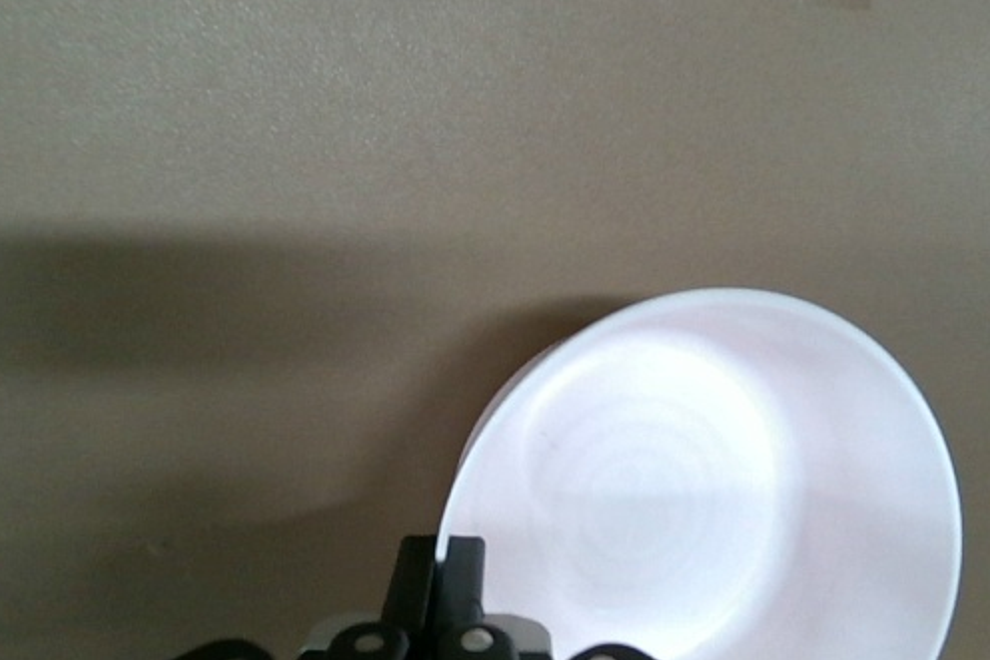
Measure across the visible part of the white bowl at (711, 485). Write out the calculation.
Physical size ≈ 11.1 cm
Opposite edges: (485, 412), (957, 580)
Apparent size = √((957 - 485)² + (580 - 412)²) = 501 px
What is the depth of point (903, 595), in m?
0.17
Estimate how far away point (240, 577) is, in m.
0.18
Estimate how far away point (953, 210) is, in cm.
23.0
